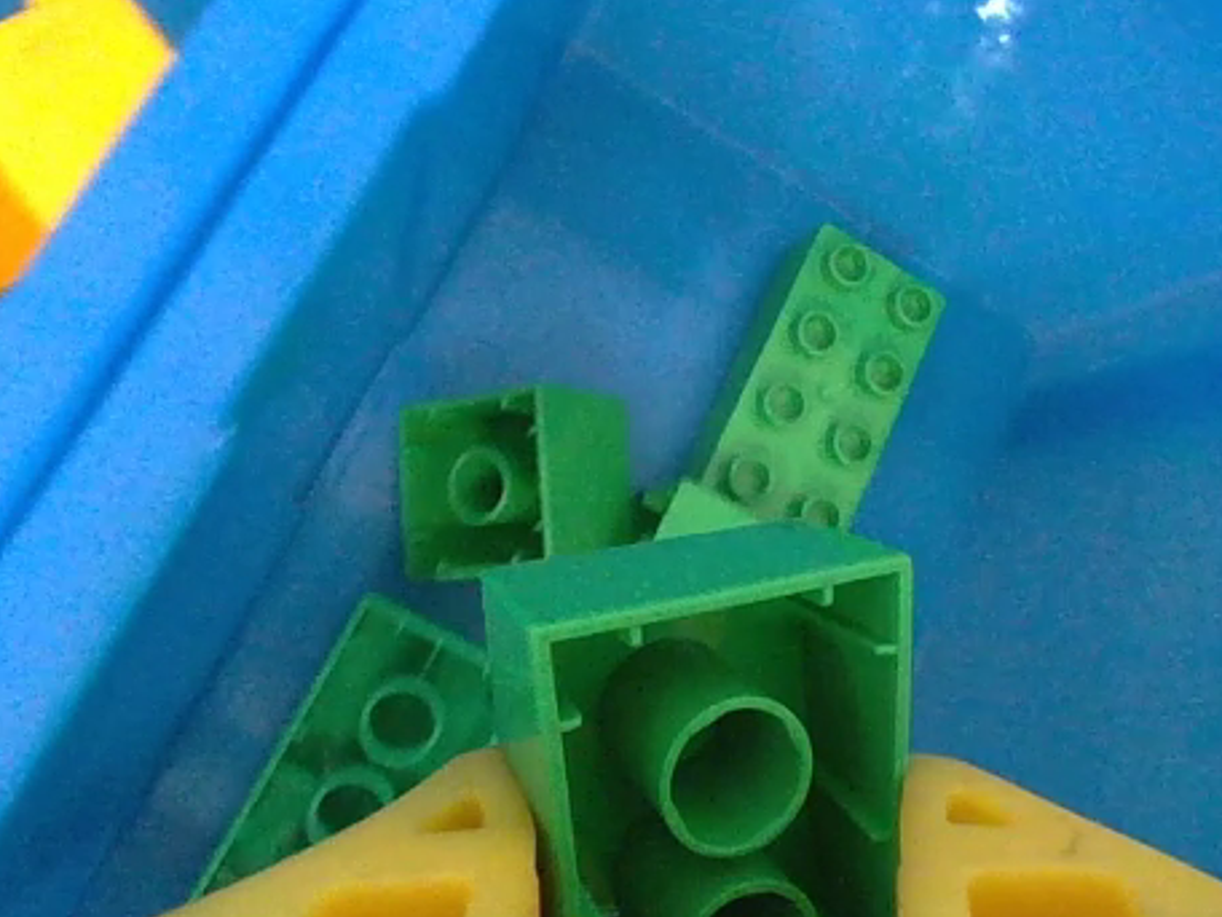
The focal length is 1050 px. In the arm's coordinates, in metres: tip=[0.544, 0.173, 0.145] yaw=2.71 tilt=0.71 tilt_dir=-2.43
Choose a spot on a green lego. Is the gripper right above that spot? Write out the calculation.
Green lego: pixel (703, 816)
Going straight down, the gripper lands at: (715, 823)
Gap right in the image ≈ -0.004 m
Gap up in the image ≈ 0.002 m
Image right, in the arm's axes = (cos(yaw), sin(yaw)) = (cos(2.71), sin(2.71)) = (-0.908, 0.418)
Image up, in the arm's axes = (-sin(yaw), cos(yaw)) = (-0.418, -0.908)
Move = gap right × image right + gap up × image up = -0.004 × (-0.908, 0.418) + 0.002 × (-0.418, -0.908) = (0.003, -0.003) m
New position = tip + move = (0.544, 0.173) + (0.003, -0.003) = (0.547, 0.170) m
Length of the move = √(0.003² + (-0.003)²) = 0.004 m
Lined up (within 0.02 m)? 0.004 < 0.02, so yes
